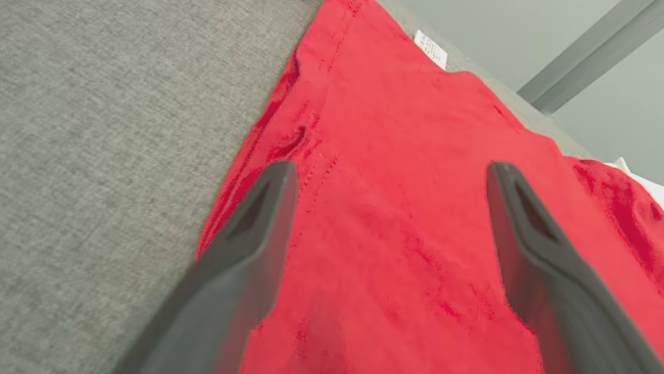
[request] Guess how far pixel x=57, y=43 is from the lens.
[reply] About 14.8 cm
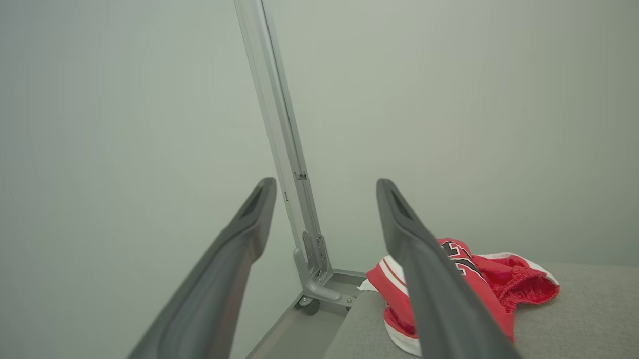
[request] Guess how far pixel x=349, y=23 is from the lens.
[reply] About 62.1 cm
